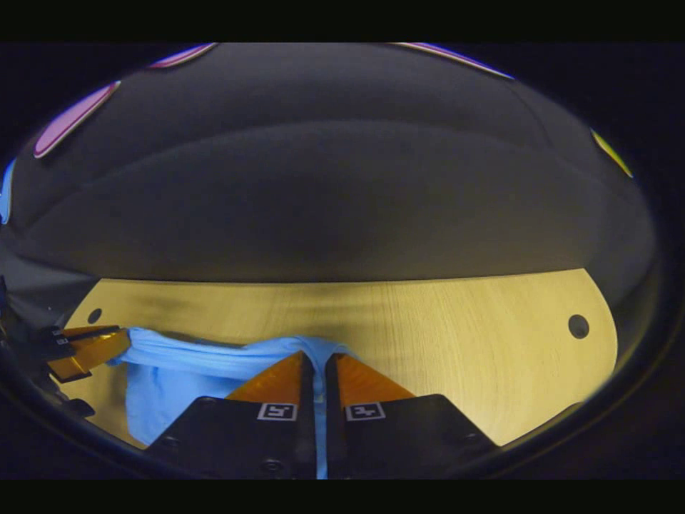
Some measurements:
**What's the z-distance of pixel x=143, y=302 from the camera? No need to be exact.**
around 30 cm

**What's the z-distance of pixel x=302, y=368 from the camera? No need to be exact.**
around 11 cm

**What's the z-distance of pixel x=283, y=387 from the camera? No need to be exact.**
around 9 cm

**What's the z-distance of pixel x=275, y=320 from the camera? No need to be exact.**
around 27 cm

**What's the z-distance of pixel x=194, y=287 from the camera? No need to be exact.**
around 33 cm

**What's the z-distance of pixel x=454, y=378 from the camera? No need to be exact.**
around 19 cm

**What depth would a depth sensor at the camera report for pixel x=207, y=304? No need to be exact.**
around 30 cm

